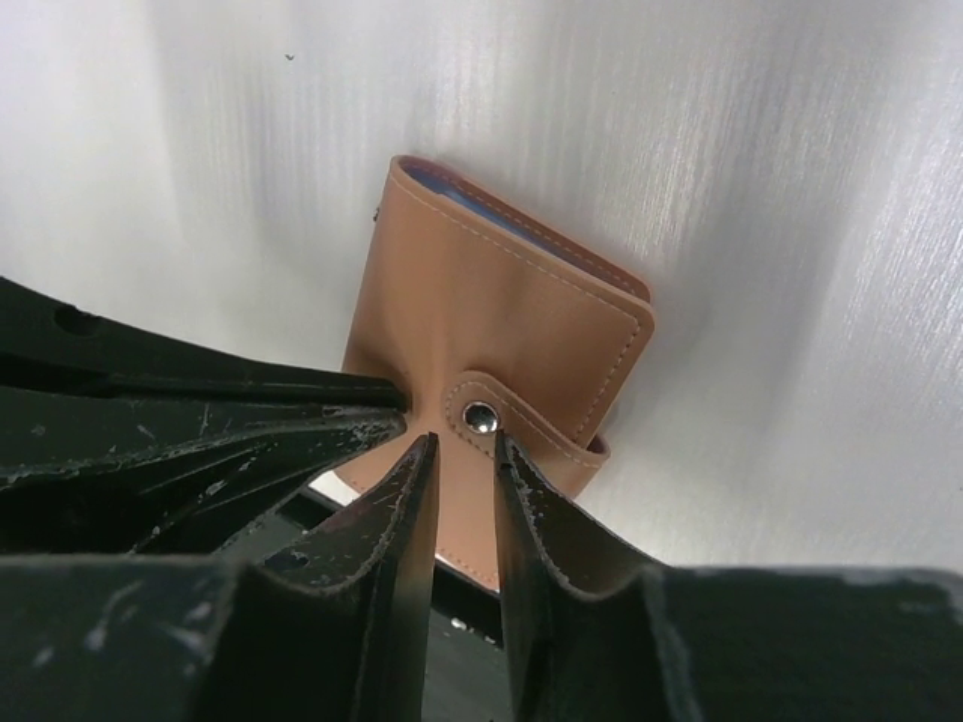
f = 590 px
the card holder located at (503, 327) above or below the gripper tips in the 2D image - above
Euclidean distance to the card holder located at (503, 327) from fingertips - 1.2 in
